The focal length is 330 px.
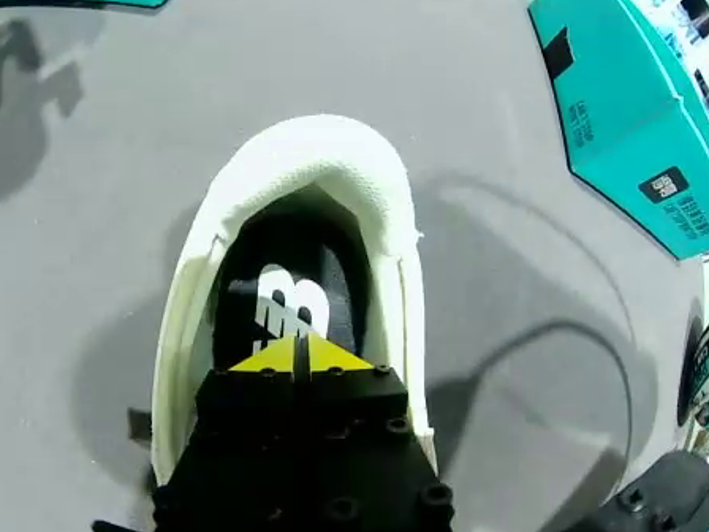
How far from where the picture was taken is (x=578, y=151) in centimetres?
25.8

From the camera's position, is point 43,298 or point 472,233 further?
point 472,233

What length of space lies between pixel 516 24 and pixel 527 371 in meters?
0.395

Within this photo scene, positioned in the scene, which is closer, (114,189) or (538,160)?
(114,189)

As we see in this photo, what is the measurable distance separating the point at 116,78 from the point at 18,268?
0.480ft

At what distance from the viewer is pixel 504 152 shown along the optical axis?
24.4cm

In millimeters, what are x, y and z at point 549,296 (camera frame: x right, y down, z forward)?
(155, 29, 233)

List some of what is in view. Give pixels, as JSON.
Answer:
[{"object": "dark insole", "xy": [290, 300]}]

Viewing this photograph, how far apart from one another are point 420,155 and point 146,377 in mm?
215

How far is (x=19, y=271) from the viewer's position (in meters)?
0.125

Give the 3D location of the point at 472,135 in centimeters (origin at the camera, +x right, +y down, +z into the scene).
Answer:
(9.5, -9.7, 23.6)

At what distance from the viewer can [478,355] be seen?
20.4 cm

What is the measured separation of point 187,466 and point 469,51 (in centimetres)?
35.2

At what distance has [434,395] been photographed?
19.1 cm

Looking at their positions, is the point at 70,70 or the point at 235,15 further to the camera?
the point at 235,15

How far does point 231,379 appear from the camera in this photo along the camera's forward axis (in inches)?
3.10

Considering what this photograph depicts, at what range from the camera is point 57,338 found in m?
0.130

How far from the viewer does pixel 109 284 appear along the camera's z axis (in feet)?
0.479
